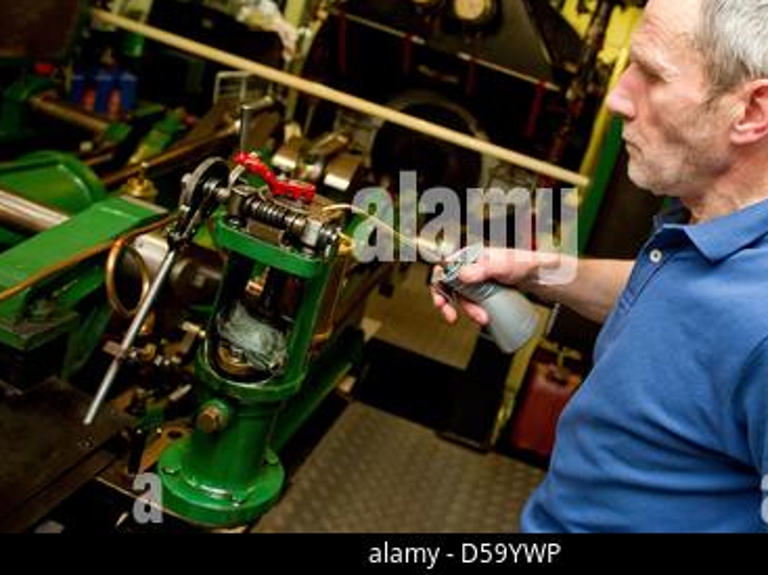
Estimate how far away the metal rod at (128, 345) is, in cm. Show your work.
Endpoints: (174, 249), (86, 425)
True size ≈ 34.8 cm
Size in the image = √((174 - 86)² + (425 - 249)²) = 197 px
Focal length ≈ 770 px
Depth = focal length · true size / size in the image = 770 · 34.8 / 197 = 136.0 cm
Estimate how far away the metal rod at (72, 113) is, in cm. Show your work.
Endpoints: (29, 98), (105, 130)
True size ≈ 29.9 cm
Size in the image = √((105 - 29)² + (130 - 98)²) = 82 px
Depth = focal length · true size / size in the image = 770 · 29.9 / 82 = 280.8 cm
